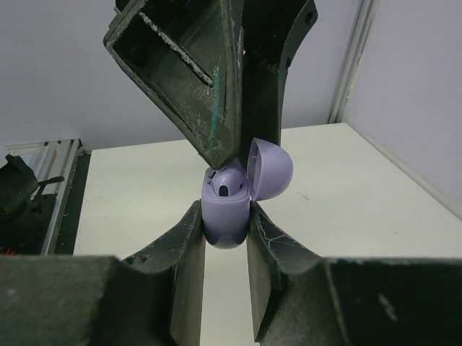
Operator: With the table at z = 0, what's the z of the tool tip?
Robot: 11.2 inches
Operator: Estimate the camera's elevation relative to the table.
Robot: 15.4 inches
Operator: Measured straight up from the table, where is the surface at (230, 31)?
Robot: 14.4 inches
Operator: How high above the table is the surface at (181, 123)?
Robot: 13.0 inches
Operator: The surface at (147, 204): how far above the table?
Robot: 0.0 inches
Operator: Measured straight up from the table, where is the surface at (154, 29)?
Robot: 14.2 inches
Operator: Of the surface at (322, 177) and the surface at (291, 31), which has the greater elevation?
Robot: the surface at (291, 31)
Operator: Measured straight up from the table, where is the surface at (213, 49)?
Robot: 14.1 inches
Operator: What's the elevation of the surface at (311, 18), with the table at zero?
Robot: 14.1 inches
